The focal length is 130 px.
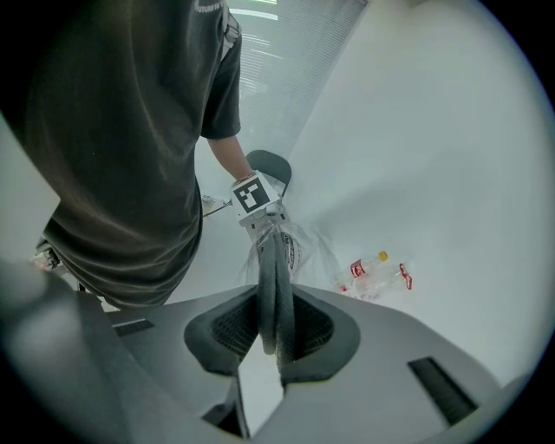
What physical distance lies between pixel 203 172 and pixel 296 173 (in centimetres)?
95.4

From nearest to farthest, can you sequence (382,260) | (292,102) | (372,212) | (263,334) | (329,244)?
1. (263,334)
2. (382,260)
3. (372,212)
4. (329,244)
5. (292,102)

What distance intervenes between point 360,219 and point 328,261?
0.774ft

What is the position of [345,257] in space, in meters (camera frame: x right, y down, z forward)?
(0.284, 0.156, 0.491)

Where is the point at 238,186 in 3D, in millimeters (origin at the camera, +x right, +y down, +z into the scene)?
(-69, -63, 232)

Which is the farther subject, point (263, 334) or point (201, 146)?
point (201, 146)

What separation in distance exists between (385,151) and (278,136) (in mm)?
927

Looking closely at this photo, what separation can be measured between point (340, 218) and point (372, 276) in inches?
12.09

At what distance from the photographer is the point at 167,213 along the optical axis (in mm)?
157

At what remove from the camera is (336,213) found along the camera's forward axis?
2.022ft

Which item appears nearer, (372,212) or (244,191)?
(244,191)

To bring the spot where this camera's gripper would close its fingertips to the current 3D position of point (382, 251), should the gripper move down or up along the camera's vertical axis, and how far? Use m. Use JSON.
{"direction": "down", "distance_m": 0.043}

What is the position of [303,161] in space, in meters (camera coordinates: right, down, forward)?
(0.236, -0.501, 1.055)

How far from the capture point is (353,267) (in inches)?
15.54

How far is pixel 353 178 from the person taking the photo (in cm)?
55.0

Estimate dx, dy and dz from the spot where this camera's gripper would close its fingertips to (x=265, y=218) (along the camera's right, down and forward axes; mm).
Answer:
(-15, -57, 164)

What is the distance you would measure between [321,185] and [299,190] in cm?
28.3

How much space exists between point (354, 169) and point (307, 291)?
0.65 meters

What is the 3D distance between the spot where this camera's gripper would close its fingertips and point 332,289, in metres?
0.47

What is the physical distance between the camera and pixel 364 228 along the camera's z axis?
1.435 feet

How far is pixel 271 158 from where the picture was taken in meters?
1.18

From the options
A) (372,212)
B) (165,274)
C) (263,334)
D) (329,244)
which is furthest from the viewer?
(329,244)

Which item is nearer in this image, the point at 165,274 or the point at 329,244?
the point at 165,274

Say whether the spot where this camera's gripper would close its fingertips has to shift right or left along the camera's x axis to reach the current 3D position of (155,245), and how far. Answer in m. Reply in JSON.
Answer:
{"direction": "left", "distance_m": 0.164}

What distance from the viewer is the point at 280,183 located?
51.07 inches

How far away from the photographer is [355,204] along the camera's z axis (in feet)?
1.69

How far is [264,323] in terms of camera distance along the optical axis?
0.243 feet
